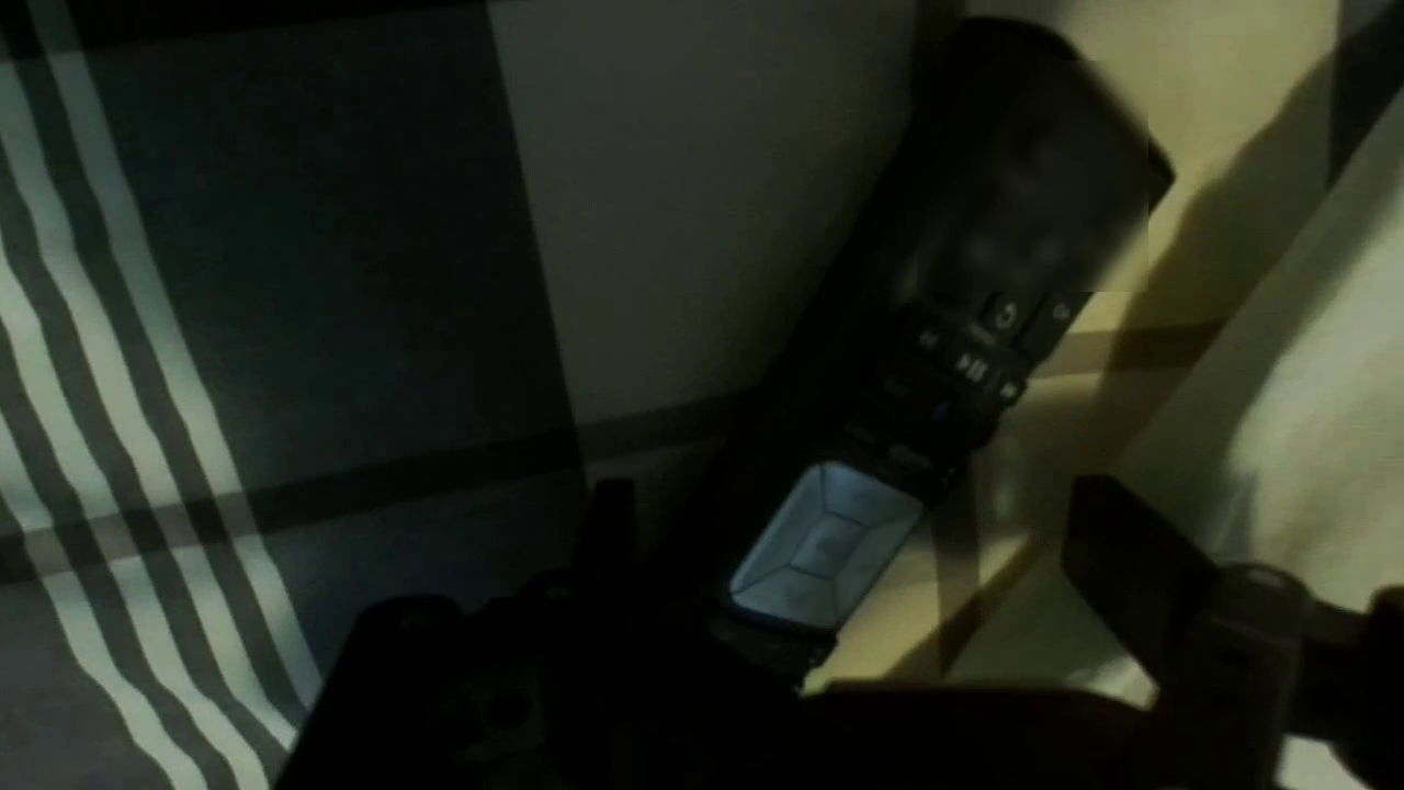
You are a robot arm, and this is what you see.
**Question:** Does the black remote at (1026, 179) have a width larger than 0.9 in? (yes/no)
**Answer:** Yes.

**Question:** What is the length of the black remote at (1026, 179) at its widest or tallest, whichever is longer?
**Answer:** ~4.3 in.

